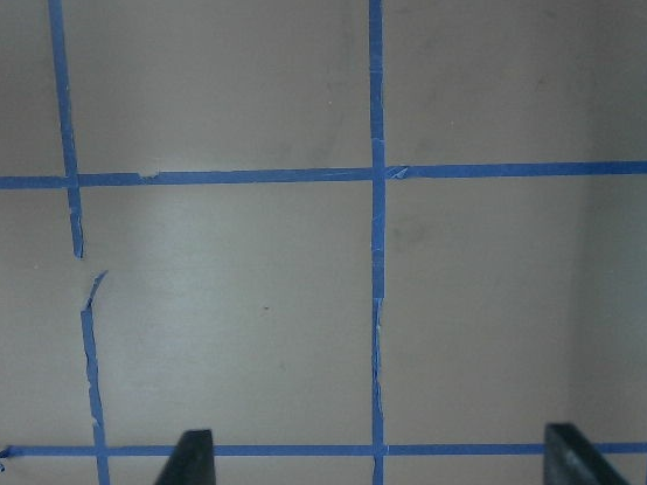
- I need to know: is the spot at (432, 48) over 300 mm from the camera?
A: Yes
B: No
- A
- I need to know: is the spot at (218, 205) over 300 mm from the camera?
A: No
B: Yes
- B
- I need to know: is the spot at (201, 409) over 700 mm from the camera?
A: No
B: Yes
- A
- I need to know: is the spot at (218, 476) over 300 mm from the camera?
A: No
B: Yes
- B
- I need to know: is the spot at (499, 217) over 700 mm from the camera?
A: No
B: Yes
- A
